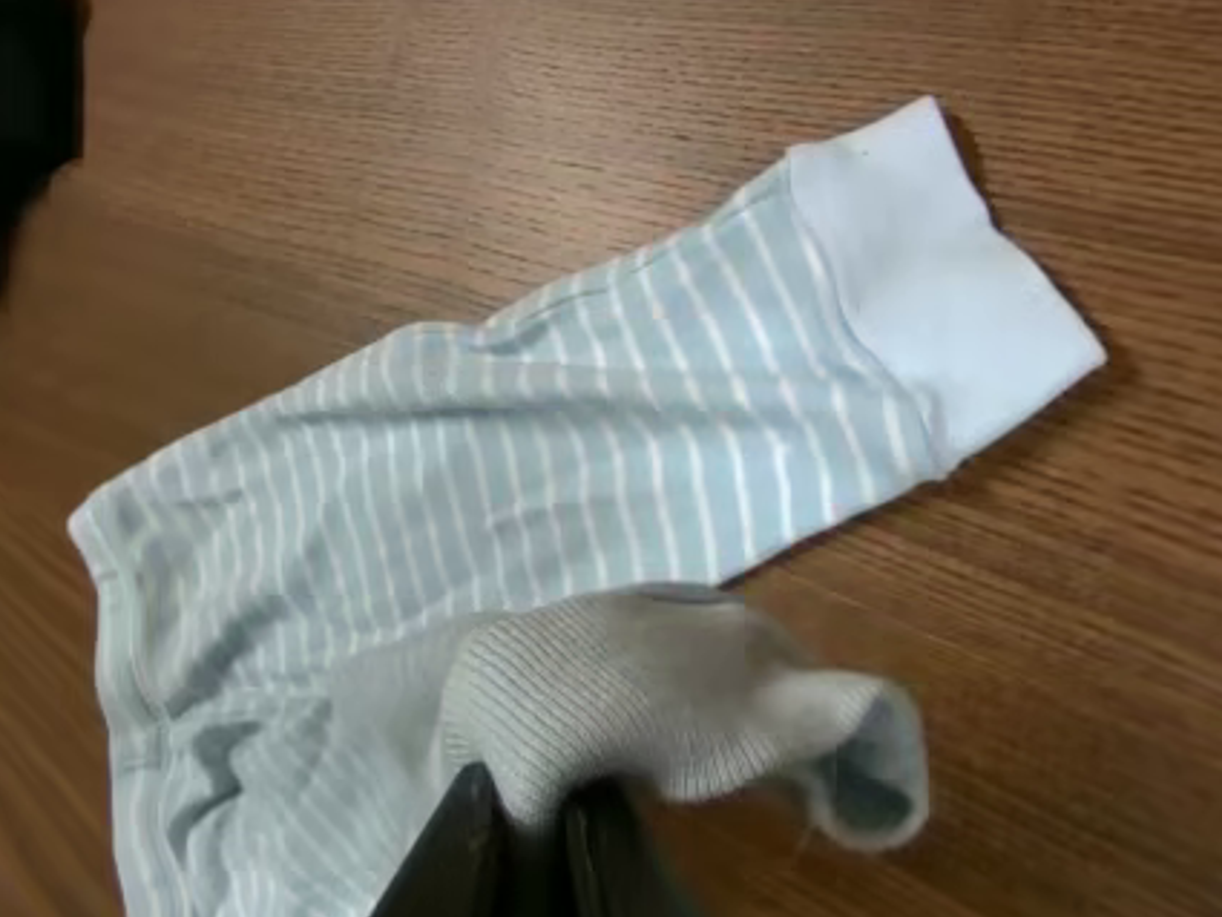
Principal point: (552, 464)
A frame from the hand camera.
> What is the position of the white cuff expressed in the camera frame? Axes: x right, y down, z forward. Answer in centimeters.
(8.4, -3.1, 19.1)
